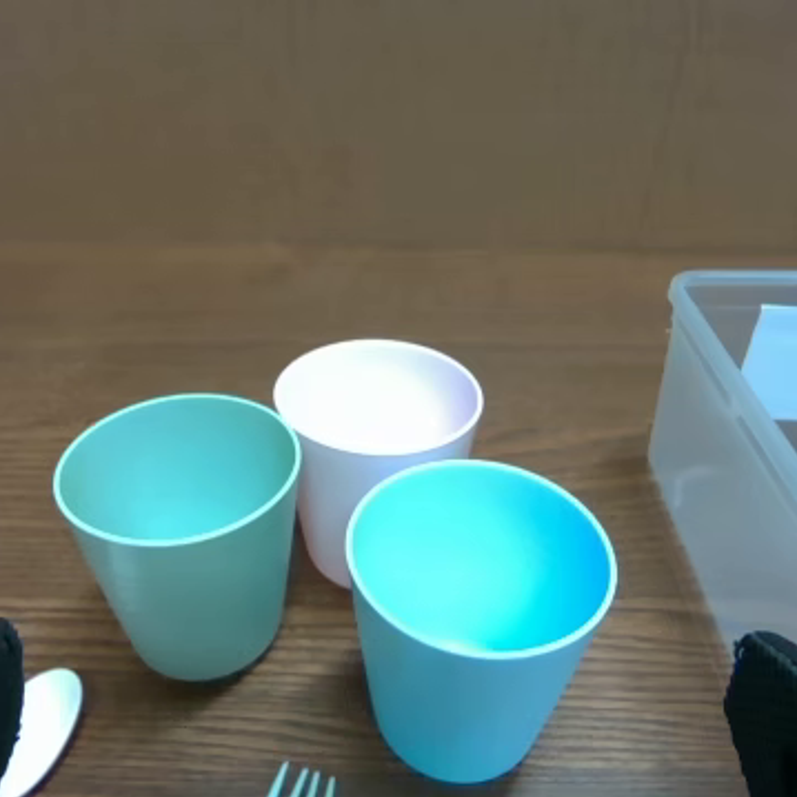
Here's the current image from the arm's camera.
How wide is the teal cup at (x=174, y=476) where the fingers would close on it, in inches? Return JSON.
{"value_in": 2.7}
